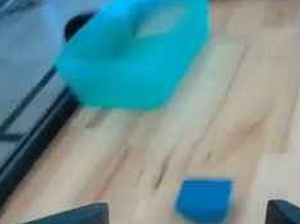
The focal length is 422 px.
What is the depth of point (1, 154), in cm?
209.3
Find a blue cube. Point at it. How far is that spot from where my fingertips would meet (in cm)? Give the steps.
Where the fingertips would meet: pixel (185, 221), depth ≈ 11.0 cm
Blue cube: pixel (206, 198), depth ≈ 31.0 cm
Forward = object depth - fingertip depth = 31.0 - 11.0 = 20.0 cm
Right of the fingertips ≈ 3.4 cm
Down from the fingertips ≈ 1.8 cm
Total distance = √(forward² + right² + down²) = √(20.0² + 3.4² + 1.8²) = 20.4 cm
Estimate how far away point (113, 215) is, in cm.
35.4
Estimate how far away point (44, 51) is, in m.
2.956
